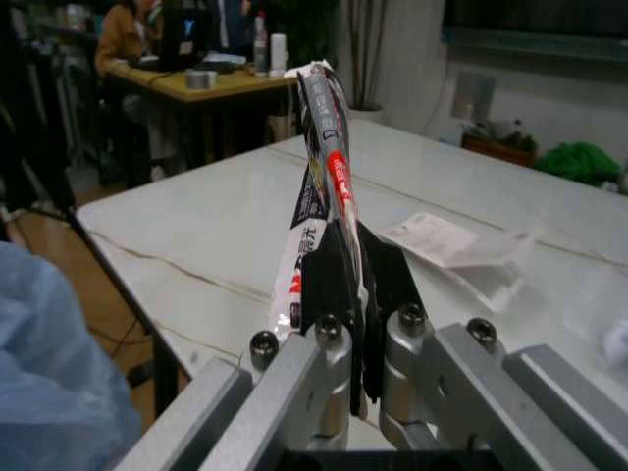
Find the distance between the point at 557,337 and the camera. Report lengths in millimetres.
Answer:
341 mm
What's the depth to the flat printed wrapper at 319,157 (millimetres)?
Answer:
140 mm
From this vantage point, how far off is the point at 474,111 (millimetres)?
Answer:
1719 mm
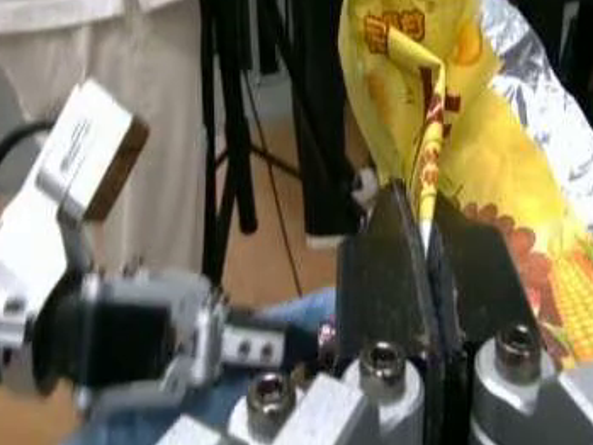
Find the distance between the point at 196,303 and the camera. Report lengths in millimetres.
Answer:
261 mm
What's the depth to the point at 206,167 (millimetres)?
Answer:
836 mm
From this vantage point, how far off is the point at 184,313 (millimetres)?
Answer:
256 mm
